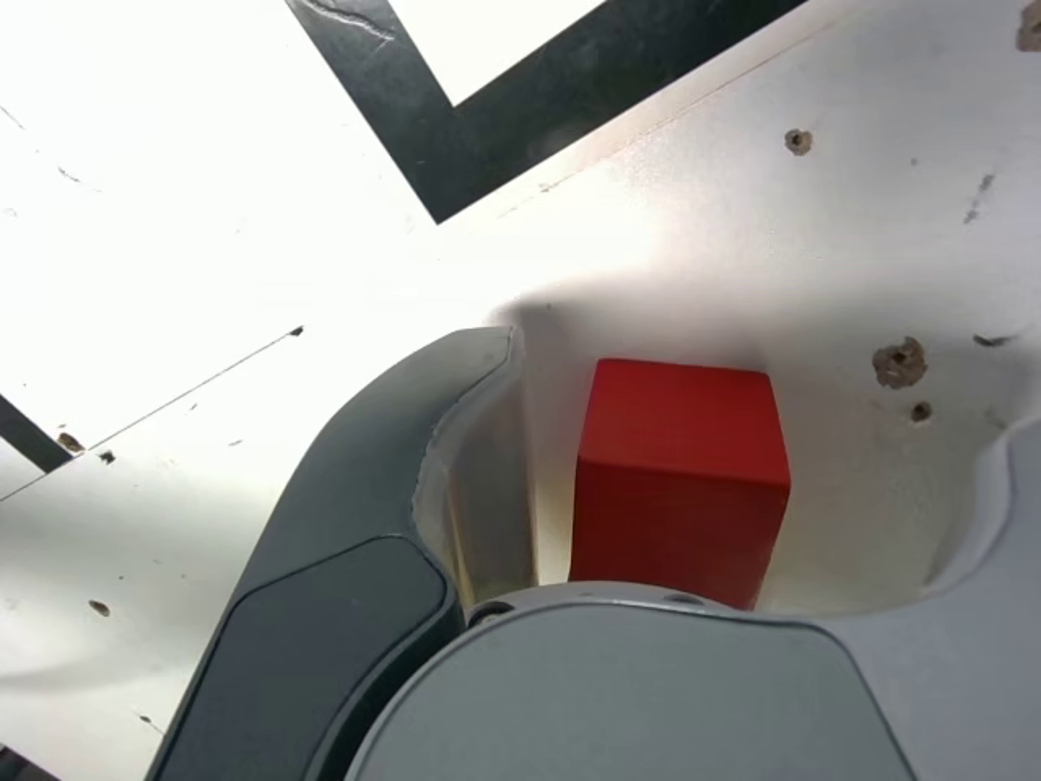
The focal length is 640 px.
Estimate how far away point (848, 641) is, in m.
0.056
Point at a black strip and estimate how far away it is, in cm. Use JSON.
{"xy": [630, 47], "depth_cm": 11.6}
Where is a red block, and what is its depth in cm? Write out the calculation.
Location: (680, 479)
Endpoints: (577, 462), (786, 496)
Apparent size = sqrt((786 - 577)**2 + (496 - 462)**2) = 212 px
Actual size ~ 3.8 cm
Distance = focal length * actual size / apparent size = 640 * 3.8 / 212 = 11.5 cm
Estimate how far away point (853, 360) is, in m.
0.141
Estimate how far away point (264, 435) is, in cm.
19.4
